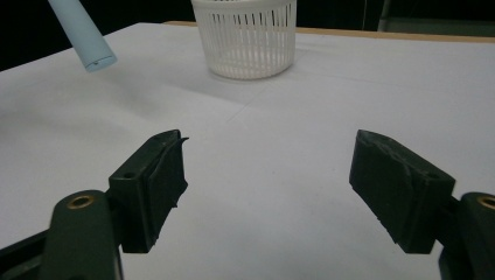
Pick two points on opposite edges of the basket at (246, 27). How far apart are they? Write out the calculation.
Actual size ~ 11.7 cm
Edge pixels: (202, 39), (294, 39)
Apparent size = 294 - 202 = 92 px
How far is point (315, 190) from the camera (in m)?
0.178
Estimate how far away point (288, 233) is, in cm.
15.5
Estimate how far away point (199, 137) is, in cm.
24.3
